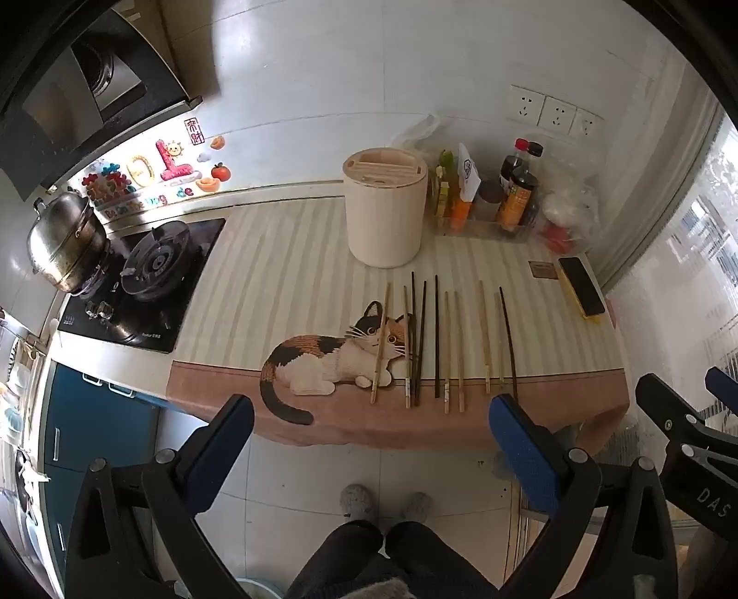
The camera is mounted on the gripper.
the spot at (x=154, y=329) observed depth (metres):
0.51
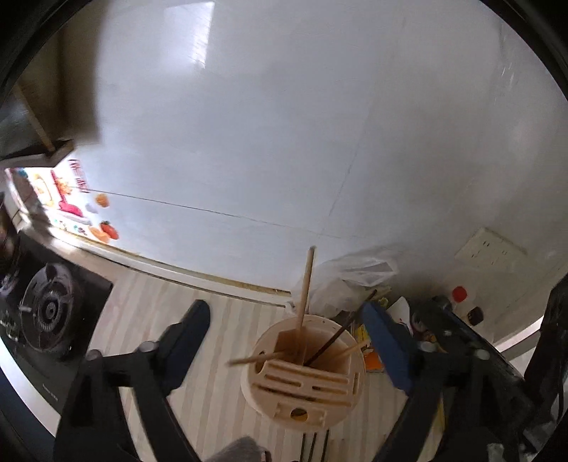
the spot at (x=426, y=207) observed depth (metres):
0.25
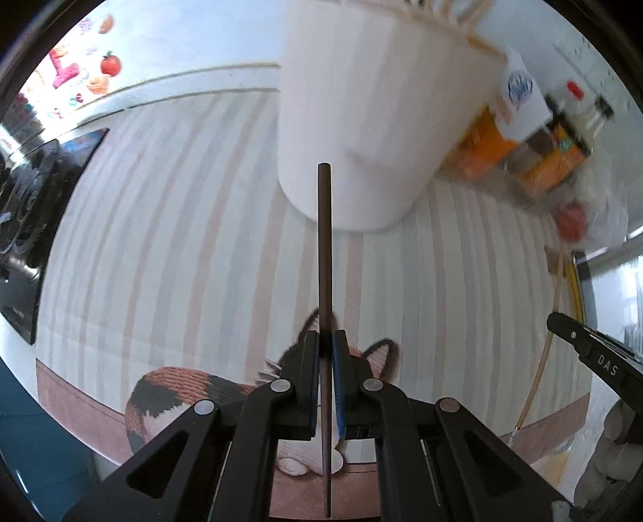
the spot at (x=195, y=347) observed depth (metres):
0.20
